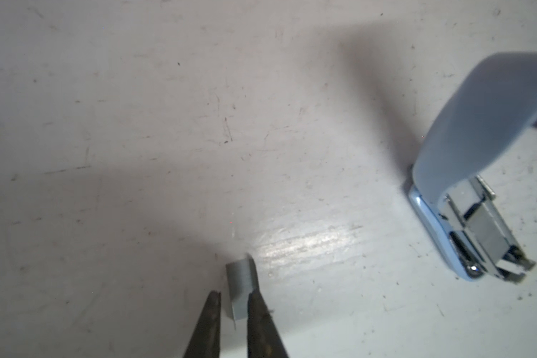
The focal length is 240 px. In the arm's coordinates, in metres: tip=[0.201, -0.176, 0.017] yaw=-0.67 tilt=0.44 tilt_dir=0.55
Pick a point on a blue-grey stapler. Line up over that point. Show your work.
Blue-grey stapler: at (510, 96)
Spot straight below the gripper: (227, 290)
Offset right in the picture ≈ 0.057 m
Offset up in the picture ≈ 0.068 m
Picture right, in the arm's axes = (cos(yaw), sin(yaw)) = (cos(-0.67), sin(-0.67)) = (0.784, -0.621)
Picture up, in the arm's axes = (-sin(yaw), cos(yaw)) = (0.621, 0.784)
Move = offset right · picture right + offset up · picture up = 0.057 · (0.784, -0.621) + 0.068 · (0.621, 0.784) = (0.087, 0.018) m
New position = tip + move = (0.201, -0.176) + (0.087, 0.018) = (0.288, -0.158) m
Length of the move = √(0.087² + 0.018²) = 0.089 m
Lined up already (within 0.02 m)? 0.089 ≥ 0.02, so no
